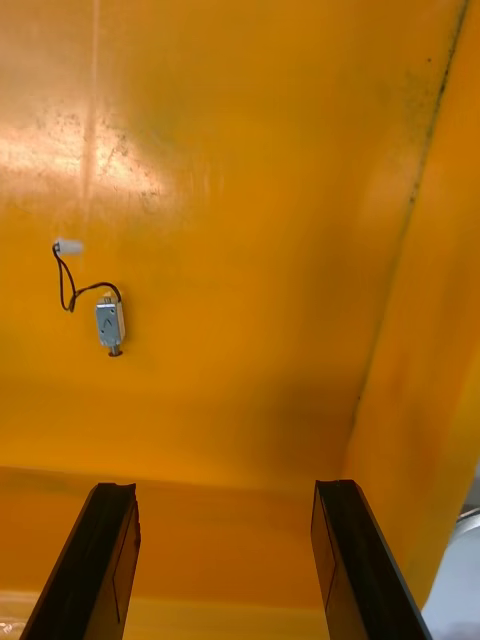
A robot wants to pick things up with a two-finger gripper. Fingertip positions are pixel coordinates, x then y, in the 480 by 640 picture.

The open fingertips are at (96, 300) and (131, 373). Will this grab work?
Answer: No

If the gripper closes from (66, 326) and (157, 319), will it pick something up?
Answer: Yes

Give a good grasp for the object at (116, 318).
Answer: [[78, 328], [146, 326]]

